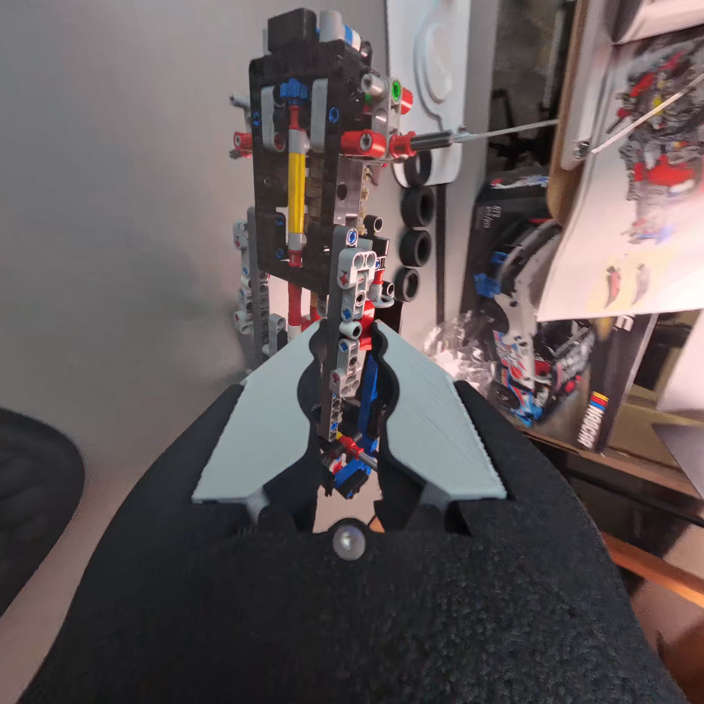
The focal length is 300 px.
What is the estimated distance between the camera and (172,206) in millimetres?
176

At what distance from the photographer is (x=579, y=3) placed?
216 millimetres

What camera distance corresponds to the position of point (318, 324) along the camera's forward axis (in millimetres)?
125

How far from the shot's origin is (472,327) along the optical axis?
1.799ft

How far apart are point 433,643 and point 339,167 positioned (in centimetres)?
13.0

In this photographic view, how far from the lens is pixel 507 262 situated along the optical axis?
480 mm

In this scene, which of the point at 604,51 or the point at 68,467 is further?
the point at 604,51

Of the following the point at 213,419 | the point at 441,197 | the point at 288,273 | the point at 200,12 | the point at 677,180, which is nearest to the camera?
the point at 213,419

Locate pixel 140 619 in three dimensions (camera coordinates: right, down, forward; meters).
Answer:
(-0.031, 0.039, 0.043)

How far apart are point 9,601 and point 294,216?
232mm

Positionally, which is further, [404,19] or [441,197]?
[441,197]

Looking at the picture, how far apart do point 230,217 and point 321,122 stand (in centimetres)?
12.1

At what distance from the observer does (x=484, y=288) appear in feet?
1.693

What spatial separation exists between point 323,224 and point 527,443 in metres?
0.106

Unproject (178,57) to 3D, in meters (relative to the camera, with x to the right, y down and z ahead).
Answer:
(-0.096, -0.162, 0.163)

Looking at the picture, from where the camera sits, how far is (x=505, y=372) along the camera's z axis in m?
0.528

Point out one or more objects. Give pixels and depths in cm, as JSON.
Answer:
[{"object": "kit box", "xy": [533, 362], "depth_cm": 49.3}, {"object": "open instruction booklet", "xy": [628, 190], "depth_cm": 24.6}, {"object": "model", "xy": [304, 171], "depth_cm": 12.0}]

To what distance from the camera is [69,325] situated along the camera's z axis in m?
0.154
